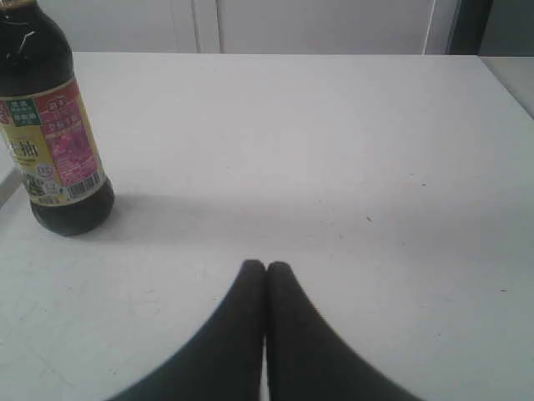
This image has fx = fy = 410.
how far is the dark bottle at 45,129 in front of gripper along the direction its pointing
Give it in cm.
19.1
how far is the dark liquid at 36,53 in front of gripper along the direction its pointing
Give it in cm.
18.3
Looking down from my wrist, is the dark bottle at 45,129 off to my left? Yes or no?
Yes.
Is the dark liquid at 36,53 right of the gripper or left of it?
left
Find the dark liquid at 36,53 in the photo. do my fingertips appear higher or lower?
Lower.
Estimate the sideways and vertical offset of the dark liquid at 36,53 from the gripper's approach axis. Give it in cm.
left: 14.7, then up: 5.6
